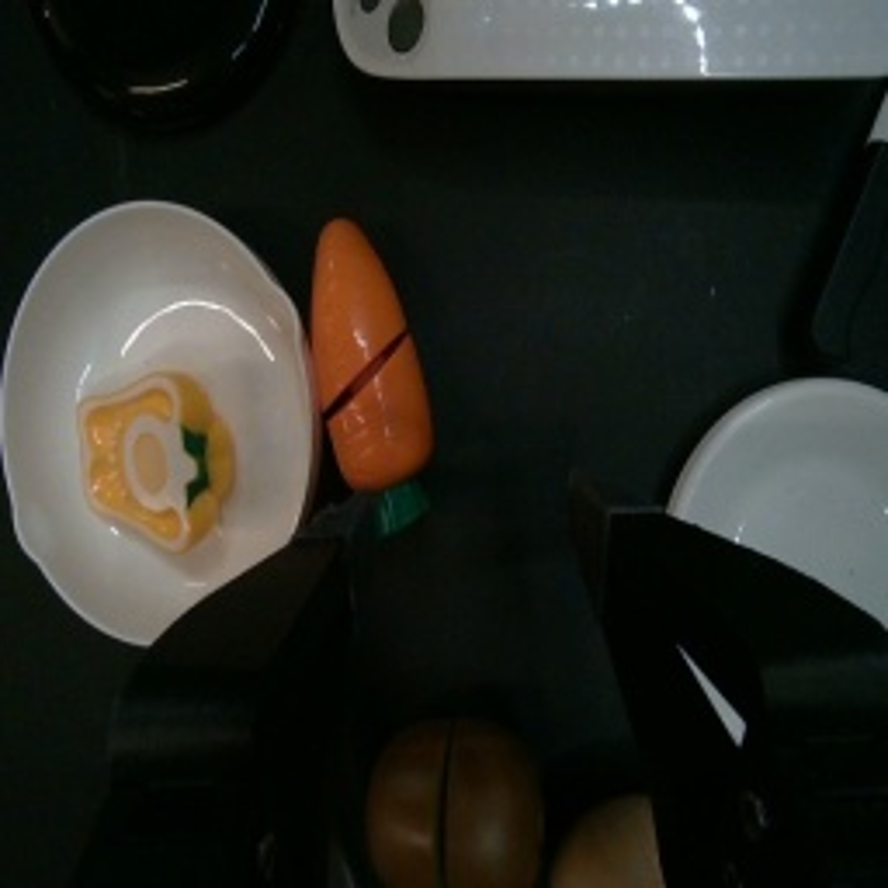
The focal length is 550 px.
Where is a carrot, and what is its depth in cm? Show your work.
Location: (369, 355)
Endpoints: (312, 365), (410, 343)
Size in the image = sqrt((410 - 312)^2 + (365 - 343)^2) = 100 px
Physical size: about 3.3 cm
Depth = focal length * physical size / size in the image = 550 * 3.3 / 100 = 18.1 cm
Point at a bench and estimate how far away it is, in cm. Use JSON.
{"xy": [629, 279], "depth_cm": 20.4}
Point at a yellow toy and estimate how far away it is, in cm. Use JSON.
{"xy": [154, 466], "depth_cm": 19.3}
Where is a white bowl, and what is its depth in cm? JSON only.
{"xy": [71, 348], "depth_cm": 20.5}
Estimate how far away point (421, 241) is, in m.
0.21
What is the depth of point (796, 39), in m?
0.17
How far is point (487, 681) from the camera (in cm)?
21.0
